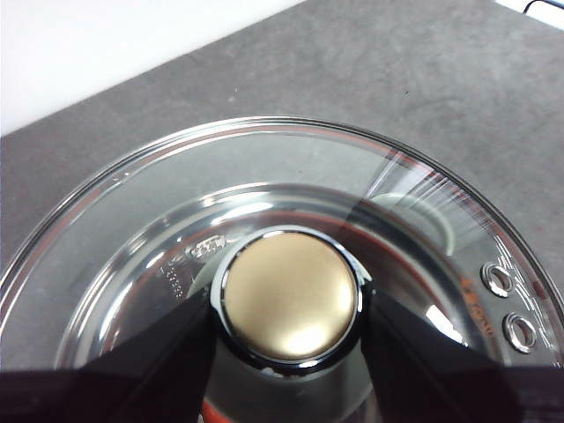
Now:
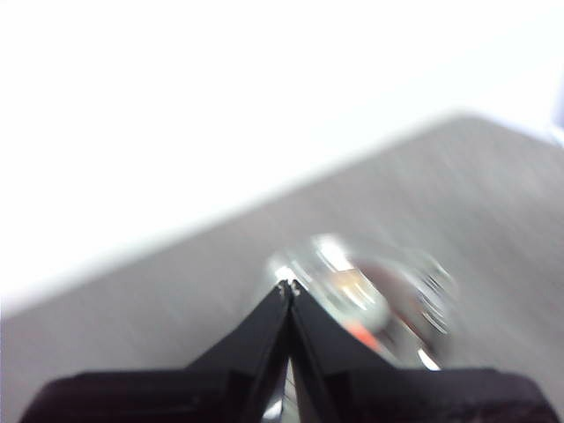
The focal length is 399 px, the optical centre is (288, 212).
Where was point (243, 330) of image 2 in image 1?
on the gripper
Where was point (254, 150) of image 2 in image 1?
[105, 33]
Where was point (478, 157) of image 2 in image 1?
[438, 46]
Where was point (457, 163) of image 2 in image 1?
[413, 55]
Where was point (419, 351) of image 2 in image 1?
hidden
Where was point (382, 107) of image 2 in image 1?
out of view
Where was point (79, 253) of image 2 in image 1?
out of view
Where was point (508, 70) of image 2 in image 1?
out of view
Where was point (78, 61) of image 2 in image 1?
out of view
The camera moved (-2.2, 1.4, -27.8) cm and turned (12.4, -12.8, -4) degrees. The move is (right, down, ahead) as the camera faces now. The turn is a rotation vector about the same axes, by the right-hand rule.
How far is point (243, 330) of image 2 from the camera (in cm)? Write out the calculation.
Match in image 1: it moves with the camera, so can't triangulate
Depth: about 9.5 cm
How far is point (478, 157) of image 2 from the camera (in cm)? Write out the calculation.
Match in image 1: (438, 46)
Lens distortion: small
With the camera's turn undone = (438, 46) rotated by (-12.4, 12.8, 4) degrees = (546, 142)
Parallax in x = 546 - 478 = 68 px
Pixels from centre = 546 - 288 = 258 px
Depth = (focal length * move right - pixels from centre * move ahead) / parallax = (399 * (-2.2) - 258 * (-27.8)) / 68 = (-877.8 - (-7172.4)) / 68 = 6294.6 / 68 = 92.6 cm
